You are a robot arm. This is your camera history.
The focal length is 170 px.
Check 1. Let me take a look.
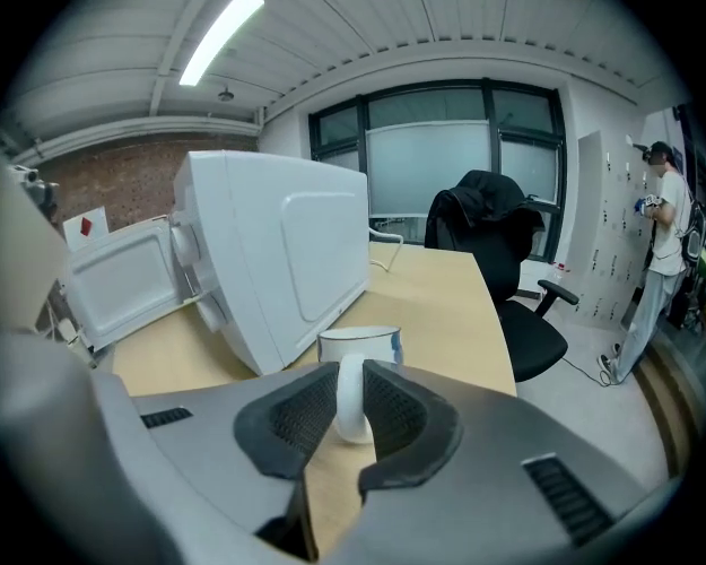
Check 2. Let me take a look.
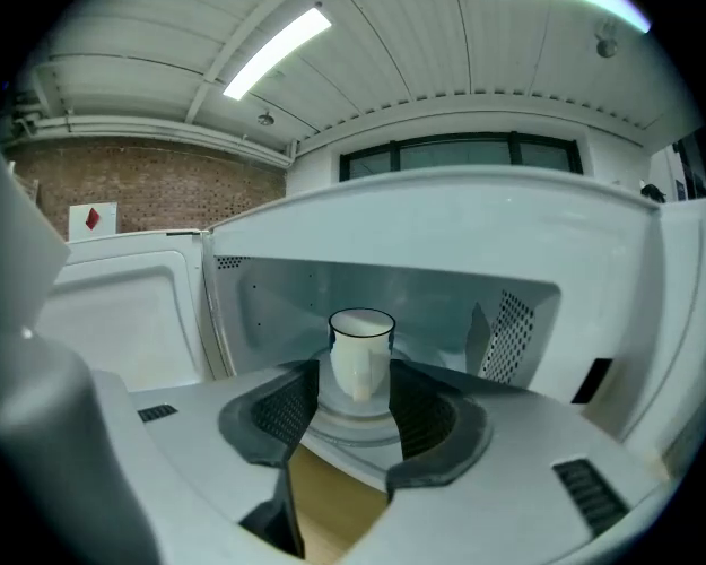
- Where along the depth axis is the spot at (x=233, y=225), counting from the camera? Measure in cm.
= 14.3
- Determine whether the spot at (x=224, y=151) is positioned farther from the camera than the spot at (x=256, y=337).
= yep
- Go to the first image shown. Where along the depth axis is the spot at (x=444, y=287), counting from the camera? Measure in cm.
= 41.4
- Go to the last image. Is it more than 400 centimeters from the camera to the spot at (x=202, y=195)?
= nope
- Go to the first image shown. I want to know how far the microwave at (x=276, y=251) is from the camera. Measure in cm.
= 17.0
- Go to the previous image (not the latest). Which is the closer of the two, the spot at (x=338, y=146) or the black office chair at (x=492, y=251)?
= black office chair at (x=492, y=251)
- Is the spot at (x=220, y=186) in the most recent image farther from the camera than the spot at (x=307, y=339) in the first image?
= yep
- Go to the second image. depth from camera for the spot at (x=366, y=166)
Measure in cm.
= 254.1
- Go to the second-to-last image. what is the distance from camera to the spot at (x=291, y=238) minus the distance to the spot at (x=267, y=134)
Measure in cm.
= -218.2
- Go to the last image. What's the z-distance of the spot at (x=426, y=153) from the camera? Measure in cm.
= 203.1
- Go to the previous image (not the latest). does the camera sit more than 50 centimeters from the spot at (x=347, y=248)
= nope
